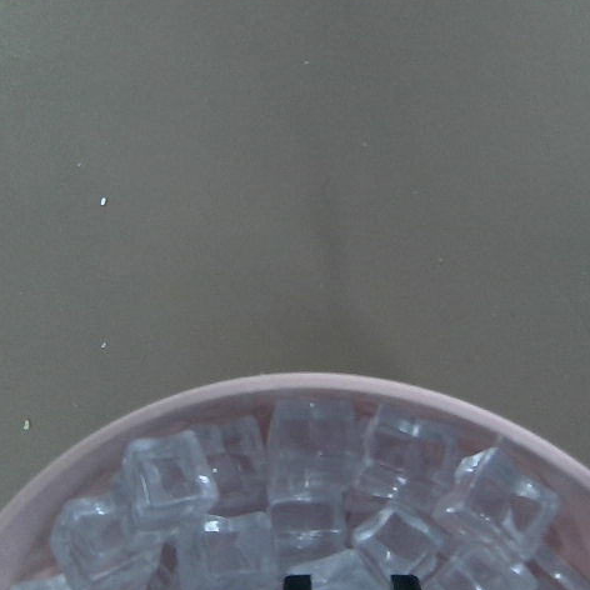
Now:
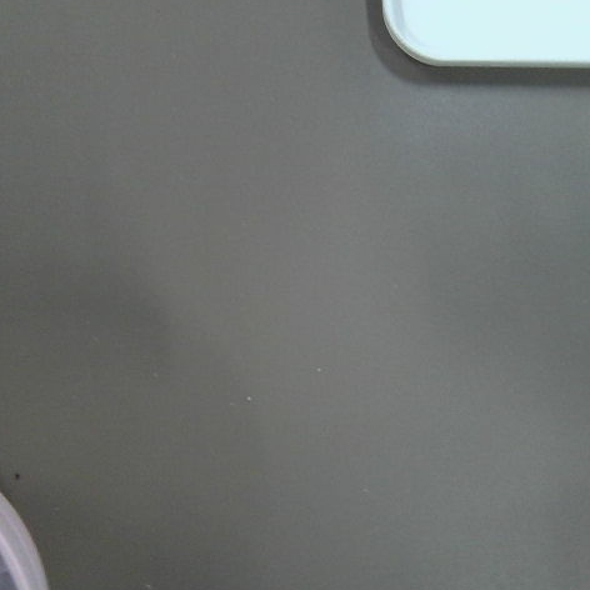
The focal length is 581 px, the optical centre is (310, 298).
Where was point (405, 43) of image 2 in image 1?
out of view
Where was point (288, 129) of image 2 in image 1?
out of view
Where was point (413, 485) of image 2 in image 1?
out of view
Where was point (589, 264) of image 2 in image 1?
out of view
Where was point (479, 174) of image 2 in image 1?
out of view
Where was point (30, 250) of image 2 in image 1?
[496, 175]
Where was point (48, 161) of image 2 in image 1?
[515, 53]
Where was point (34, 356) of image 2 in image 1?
[507, 319]
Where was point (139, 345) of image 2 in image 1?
out of view
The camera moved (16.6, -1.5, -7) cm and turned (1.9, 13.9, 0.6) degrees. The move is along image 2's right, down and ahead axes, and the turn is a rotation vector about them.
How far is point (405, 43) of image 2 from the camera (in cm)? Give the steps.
Same point in image 1: out of view, so can't triangulate
Depth by eye ≈ 34.5 cm
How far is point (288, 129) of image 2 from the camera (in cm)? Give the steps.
Same point in image 1: out of view, so can't triangulate
Depth by eye ≈ 33.9 cm
